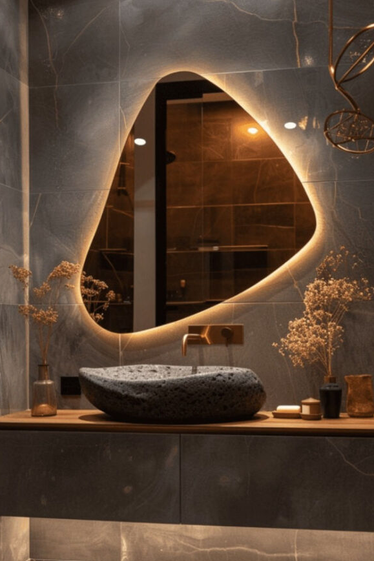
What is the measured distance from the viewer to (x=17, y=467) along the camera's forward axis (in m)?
2.50

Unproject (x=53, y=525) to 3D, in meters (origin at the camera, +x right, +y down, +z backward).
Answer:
(-0.53, 0.98, -2.91)

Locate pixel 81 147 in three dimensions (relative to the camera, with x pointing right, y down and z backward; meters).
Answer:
(-0.42, -0.53, -2.93)

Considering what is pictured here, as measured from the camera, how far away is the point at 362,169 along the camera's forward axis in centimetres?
268

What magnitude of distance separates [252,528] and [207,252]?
3.48 feet

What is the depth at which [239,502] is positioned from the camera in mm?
2345

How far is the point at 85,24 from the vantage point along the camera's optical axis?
116 inches

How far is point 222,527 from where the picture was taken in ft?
9.11

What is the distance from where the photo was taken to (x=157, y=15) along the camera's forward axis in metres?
2.88

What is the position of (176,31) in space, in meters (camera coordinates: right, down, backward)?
(-0.04, -0.98, -2.87)

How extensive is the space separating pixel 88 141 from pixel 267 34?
81 cm

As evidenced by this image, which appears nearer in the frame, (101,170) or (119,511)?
(119,511)

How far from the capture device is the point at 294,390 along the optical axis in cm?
271

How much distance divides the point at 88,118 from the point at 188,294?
0.82 meters

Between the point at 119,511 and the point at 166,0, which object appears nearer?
the point at 119,511

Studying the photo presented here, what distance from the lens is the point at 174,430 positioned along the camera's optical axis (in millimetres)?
2381

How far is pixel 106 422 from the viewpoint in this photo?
2.48 metres

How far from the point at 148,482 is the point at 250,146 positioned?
129cm

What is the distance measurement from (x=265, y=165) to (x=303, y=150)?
154 mm

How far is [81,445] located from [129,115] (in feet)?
4.24
